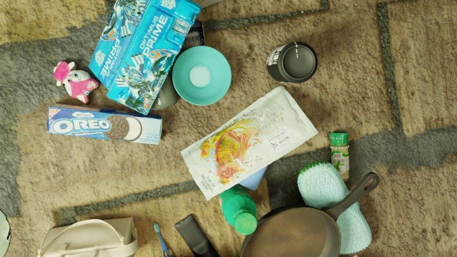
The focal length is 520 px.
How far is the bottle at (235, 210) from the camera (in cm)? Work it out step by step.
Edge pixels: (228, 189), (252, 233)
Real size ≈ 10.1 cm
Apparent size = √((252 - 228)² + (233 - 189)²) = 50 px
Depth = focal length × real size / apparent size = 520 × 10.1 / 50 = 105.0 cm
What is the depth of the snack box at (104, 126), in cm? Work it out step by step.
Edge pixels: (47, 117), (161, 130)
Real size ≈ 23.7 cm
Apparent size = √((161 - 47)² + (130 - 117)²) = 115 px
Depth = focal length × real size / apparent size = 520 × 23.7 / 115 = 107.2 cm
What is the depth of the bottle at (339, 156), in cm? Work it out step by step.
Edge pixels: (341, 131), (344, 181)
Real size ≈ 11.1 cm
Apparent size = √((344 - 341)² + (181 - 131)²) = 50 px
Depth = focal length × real size / apparent size = 520 × 11.1 / 50 = 115.4 cm
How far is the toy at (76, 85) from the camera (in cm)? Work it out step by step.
Edge pixels: (53, 68), (88, 94)
Real size ≈ 8.9 cm
Apparent size = √((88 - 53)² + (94 - 68)²) = 44 px
Depth = focal length × real size / apparent size = 520 × 8.9 / 44 = 105.2 cm
